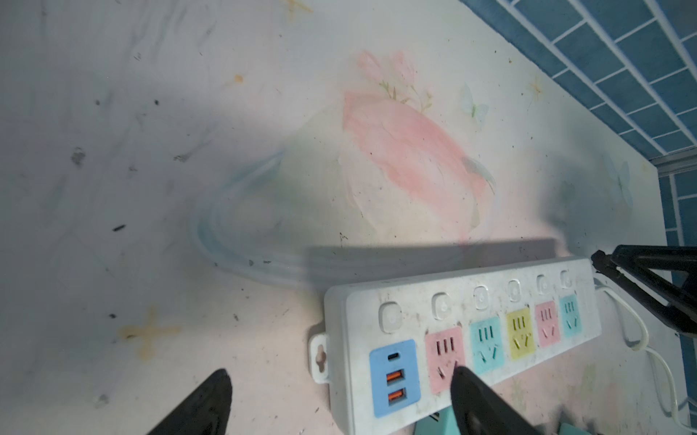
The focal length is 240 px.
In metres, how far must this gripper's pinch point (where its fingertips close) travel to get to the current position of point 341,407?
0.053

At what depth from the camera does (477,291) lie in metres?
0.185

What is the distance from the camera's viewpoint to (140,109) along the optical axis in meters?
0.131

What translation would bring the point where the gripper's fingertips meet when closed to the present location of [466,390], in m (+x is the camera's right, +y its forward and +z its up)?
(0.043, -0.014, 0.004)

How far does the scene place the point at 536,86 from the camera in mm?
327

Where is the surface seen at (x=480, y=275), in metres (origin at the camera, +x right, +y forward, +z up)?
(0.109, 0.188, -0.027)

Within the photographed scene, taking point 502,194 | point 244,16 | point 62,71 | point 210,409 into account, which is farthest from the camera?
point 502,194

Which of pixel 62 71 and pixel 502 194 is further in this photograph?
pixel 502 194

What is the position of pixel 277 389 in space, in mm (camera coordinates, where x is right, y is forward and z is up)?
(-36, 144, -83)

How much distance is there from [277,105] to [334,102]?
0.045 meters

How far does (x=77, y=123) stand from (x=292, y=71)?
4.81 inches

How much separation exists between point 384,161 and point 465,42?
18.8 centimetres

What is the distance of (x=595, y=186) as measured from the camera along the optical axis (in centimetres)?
37.3

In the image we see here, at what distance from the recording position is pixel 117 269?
0.390 ft

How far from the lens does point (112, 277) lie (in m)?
0.118

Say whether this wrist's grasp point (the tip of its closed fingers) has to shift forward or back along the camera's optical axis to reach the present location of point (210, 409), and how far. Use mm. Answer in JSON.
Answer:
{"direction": "back", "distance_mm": 17}

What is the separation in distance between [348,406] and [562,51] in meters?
0.512

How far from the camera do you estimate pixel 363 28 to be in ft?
0.677

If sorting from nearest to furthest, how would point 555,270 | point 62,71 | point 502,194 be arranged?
point 62,71 → point 555,270 → point 502,194

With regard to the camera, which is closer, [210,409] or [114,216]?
[210,409]

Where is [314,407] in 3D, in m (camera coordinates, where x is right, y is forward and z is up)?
(-0.015, 0.152, -0.099)

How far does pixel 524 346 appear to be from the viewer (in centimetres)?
20.1

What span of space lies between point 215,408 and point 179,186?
107 millimetres

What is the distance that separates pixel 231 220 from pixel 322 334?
0.086 m

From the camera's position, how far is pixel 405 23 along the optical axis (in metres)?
0.230

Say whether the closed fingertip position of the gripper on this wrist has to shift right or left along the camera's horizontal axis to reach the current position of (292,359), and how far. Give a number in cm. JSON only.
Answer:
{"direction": "left", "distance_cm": 2.7}

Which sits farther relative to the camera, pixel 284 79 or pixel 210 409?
pixel 284 79
